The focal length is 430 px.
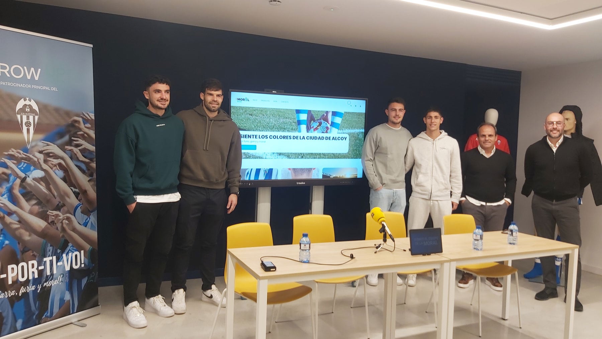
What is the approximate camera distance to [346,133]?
4727 mm

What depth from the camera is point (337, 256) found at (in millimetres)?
2682

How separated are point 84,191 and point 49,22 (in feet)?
5.31

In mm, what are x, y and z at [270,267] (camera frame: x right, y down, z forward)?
(-162, 525, 2309)

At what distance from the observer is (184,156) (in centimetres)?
371

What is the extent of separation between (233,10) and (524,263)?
4695 millimetres

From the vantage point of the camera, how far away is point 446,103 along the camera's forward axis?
5.83 metres

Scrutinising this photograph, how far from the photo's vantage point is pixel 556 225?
496 centimetres

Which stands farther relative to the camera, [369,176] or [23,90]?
[369,176]

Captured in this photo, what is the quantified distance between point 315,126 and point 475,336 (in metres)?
2.45

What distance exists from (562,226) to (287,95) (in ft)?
9.81

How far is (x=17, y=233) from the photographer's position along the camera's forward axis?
301 centimetres

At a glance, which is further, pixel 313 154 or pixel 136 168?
pixel 313 154

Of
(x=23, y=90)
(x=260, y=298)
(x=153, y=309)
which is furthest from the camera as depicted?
(x=153, y=309)

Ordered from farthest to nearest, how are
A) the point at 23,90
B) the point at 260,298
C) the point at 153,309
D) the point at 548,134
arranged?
the point at 548,134, the point at 153,309, the point at 23,90, the point at 260,298

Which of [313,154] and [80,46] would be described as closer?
[80,46]

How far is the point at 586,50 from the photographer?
4.88 m

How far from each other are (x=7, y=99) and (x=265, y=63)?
251 cm

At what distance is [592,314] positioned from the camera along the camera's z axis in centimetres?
395

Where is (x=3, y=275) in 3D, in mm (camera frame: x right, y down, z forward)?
(-2017, 718, 2928)

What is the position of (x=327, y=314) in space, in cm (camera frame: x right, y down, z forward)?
(23, 126, 375)

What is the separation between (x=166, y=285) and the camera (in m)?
4.30

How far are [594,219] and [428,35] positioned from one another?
3208 mm
